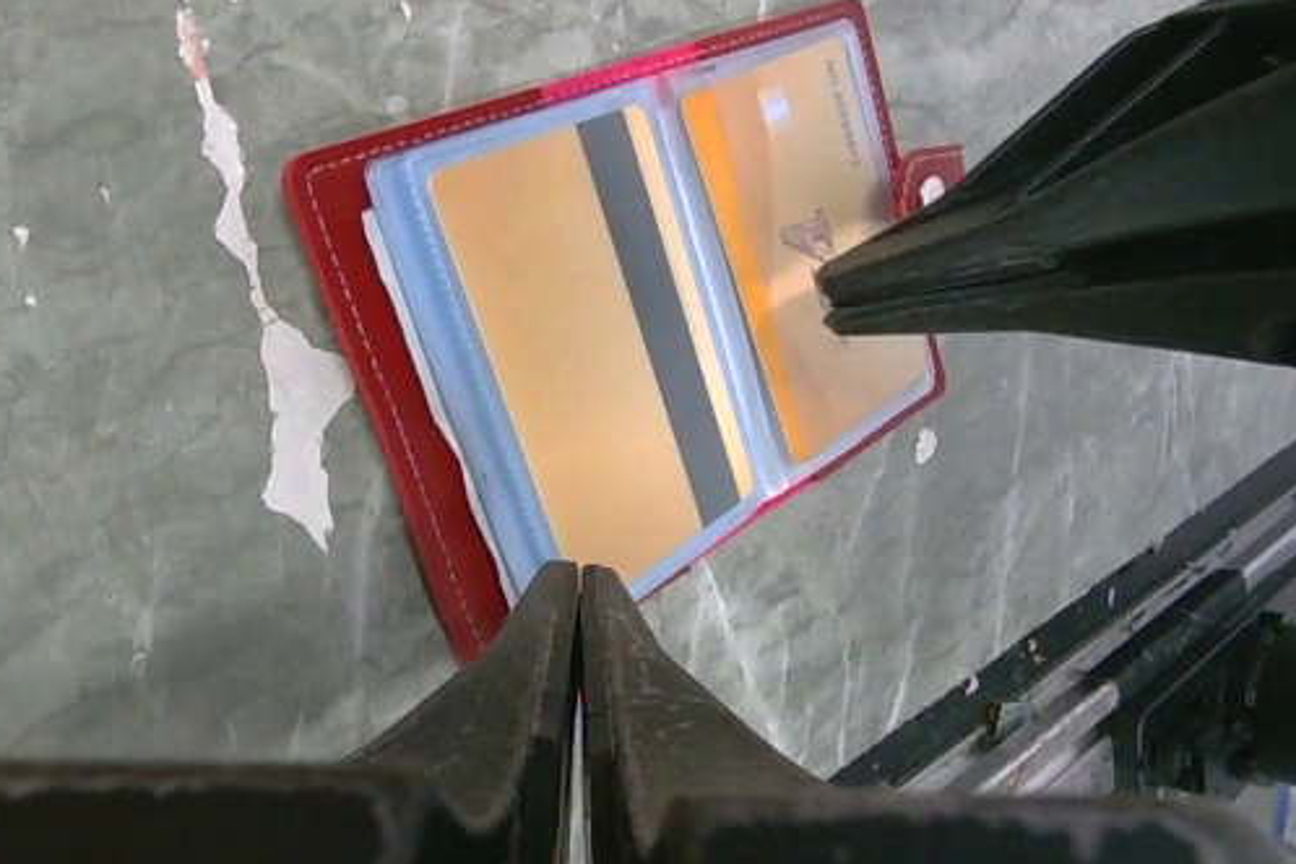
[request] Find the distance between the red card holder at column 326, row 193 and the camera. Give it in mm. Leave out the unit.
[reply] 163
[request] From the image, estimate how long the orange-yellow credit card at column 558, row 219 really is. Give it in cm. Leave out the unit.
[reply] 8.5
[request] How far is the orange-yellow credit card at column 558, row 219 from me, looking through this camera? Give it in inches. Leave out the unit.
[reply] 7.4
